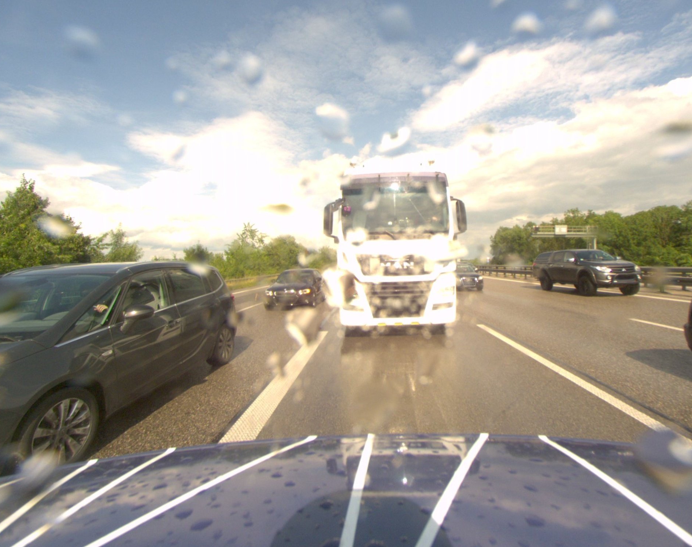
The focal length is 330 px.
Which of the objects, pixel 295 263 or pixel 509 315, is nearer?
pixel 509 315

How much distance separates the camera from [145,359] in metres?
3.63

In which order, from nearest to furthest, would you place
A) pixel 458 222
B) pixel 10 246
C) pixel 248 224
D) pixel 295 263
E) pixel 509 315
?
pixel 458 222 < pixel 509 315 < pixel 10 246 < pixel 248 224 < pixel 295 263

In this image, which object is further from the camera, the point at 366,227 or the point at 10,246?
the point at 10,246

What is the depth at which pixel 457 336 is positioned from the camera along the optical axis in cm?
715

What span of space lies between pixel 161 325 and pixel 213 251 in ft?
130

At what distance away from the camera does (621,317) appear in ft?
26.8

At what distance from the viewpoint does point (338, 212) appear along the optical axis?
647 cm

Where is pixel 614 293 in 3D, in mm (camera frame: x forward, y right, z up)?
(12331, 10608, -780)

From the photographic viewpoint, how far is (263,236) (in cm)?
5416

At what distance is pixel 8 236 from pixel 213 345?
1778 cm

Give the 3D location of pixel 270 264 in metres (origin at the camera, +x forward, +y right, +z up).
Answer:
(53.38, -11.50, 1.48)

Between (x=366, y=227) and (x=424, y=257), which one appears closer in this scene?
(x=424, y=257)

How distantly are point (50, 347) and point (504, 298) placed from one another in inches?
536

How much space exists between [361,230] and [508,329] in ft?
13.6

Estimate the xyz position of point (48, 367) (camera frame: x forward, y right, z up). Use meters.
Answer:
(2.76, -2.25, -0.72)

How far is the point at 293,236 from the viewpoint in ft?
223

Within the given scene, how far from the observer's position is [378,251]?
710 centimetres

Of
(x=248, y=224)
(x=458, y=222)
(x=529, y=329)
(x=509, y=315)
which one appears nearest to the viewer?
(x=458, y=222)

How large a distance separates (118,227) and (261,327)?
18031 mm

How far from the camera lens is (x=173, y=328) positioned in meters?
4.28

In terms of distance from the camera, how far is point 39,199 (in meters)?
18.7

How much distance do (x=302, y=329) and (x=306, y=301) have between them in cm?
275
